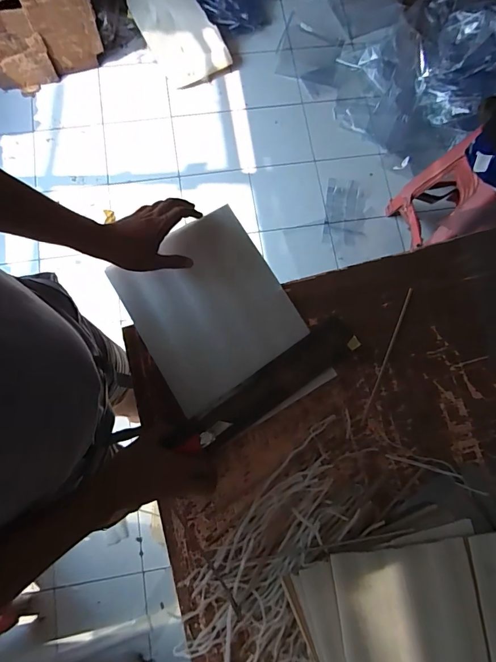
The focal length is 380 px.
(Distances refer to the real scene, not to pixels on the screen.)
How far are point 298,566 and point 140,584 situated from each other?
1.10 metres

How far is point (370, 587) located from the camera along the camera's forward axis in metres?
0.48

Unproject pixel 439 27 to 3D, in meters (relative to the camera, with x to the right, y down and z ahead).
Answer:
(0.854, -1.353, 1.697)

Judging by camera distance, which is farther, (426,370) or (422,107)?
(422,107)

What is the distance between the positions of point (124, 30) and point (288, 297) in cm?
189.3

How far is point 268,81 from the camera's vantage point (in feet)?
5.94

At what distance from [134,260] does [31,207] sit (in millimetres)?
143

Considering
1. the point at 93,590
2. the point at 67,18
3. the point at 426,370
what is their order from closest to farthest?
the point at 426,370
the point at 93,590
the point at 67,18

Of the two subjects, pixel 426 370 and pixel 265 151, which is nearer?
pixel 426 370

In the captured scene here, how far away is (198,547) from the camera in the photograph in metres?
0.55

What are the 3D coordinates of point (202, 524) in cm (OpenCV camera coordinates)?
(-6.6, 28.3, 55.6)

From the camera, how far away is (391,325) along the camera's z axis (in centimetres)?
60.6

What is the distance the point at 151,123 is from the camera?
5.617ft

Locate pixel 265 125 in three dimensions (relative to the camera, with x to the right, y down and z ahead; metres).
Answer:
(0.080, -0.955, 1.765)

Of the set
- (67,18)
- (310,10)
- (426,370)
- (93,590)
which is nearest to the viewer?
(426,370)

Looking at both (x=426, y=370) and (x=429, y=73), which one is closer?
(x=426, y=370)

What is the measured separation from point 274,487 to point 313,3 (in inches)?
91.72

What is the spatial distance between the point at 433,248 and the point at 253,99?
1.52 m

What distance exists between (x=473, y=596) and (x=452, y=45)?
2086 mm

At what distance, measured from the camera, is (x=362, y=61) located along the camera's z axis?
1789mm

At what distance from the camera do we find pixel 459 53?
5.497ft

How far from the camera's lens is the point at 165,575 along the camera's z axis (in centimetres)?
135.5

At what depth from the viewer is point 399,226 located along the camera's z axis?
1594 mm
